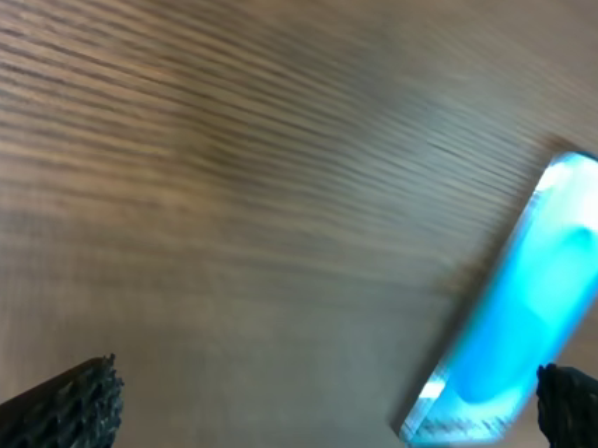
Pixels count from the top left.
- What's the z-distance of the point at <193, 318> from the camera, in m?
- I'd estimate 0.136 m.
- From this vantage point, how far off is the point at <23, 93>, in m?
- The depth is 0.097 m.
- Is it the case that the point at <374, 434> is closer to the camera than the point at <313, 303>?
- No.
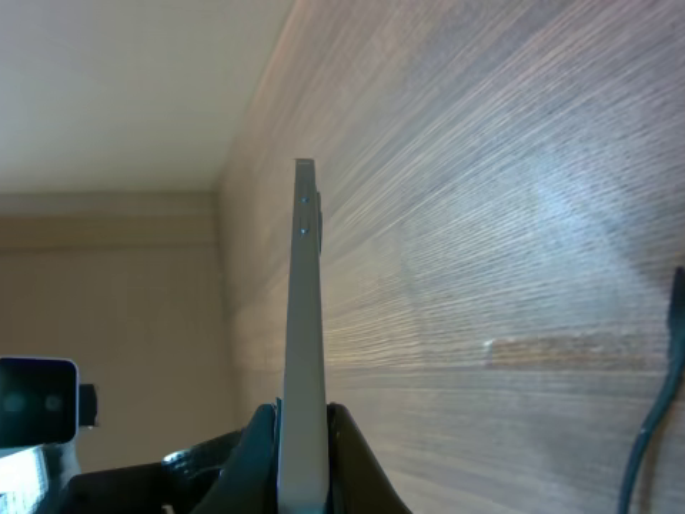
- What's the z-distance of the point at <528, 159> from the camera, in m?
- I'd estimate 0.238 m.
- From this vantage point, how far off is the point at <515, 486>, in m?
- The depth is 0.260 m.
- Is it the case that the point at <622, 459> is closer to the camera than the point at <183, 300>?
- Yes.
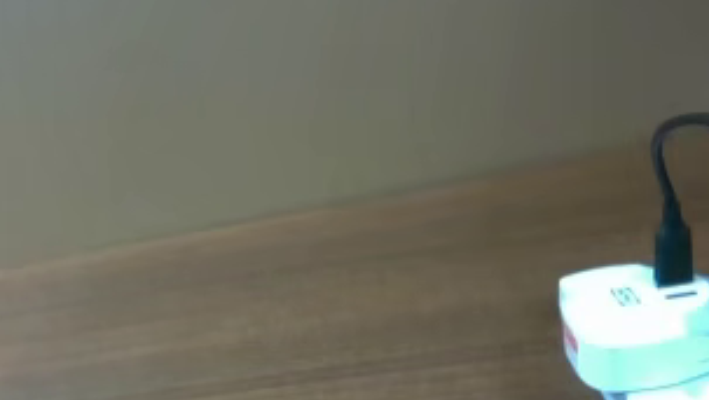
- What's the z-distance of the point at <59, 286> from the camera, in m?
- I'd estimate 0.580 m.
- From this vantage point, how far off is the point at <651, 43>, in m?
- The depth is 0.607 m.
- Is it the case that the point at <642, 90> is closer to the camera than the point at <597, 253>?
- No.
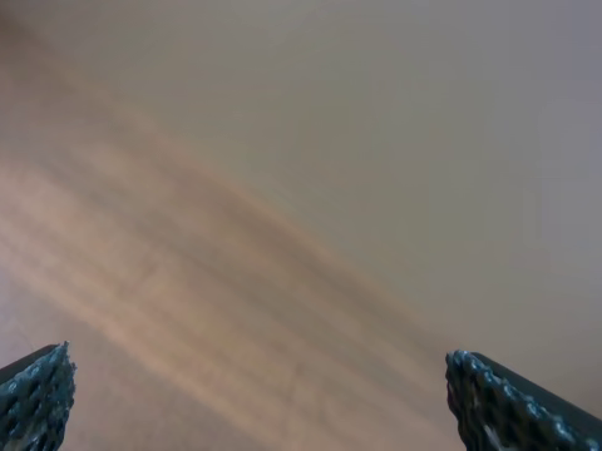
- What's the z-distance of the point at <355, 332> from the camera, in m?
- I'd estimate 0.516 m.
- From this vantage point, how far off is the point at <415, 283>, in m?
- The depth is 0.666 m.
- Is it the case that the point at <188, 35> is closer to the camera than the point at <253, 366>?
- No.
